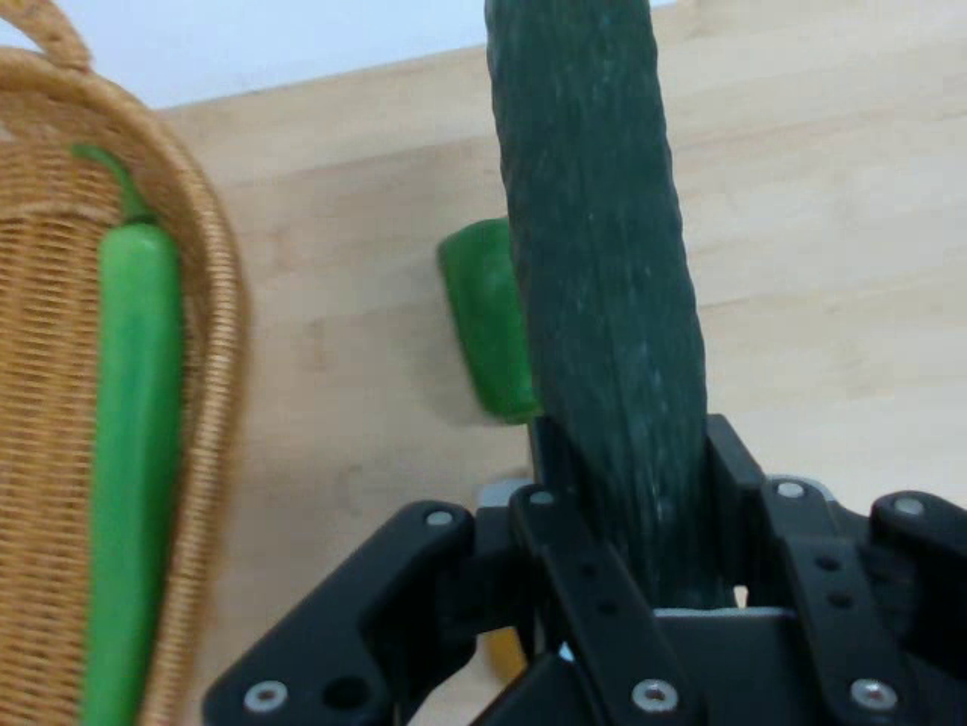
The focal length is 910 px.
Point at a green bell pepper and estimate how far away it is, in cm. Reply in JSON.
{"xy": [487, 325], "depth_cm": 33.0}
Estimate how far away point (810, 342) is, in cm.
36.6
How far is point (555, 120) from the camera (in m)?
0.18
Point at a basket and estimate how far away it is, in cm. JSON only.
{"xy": [44, 229], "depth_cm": 41.1}
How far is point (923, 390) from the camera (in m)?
0.36
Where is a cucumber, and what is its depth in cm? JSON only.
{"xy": [605, 303], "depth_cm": 17.5}
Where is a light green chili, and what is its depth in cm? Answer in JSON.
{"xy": [135, 452], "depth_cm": 35.5}
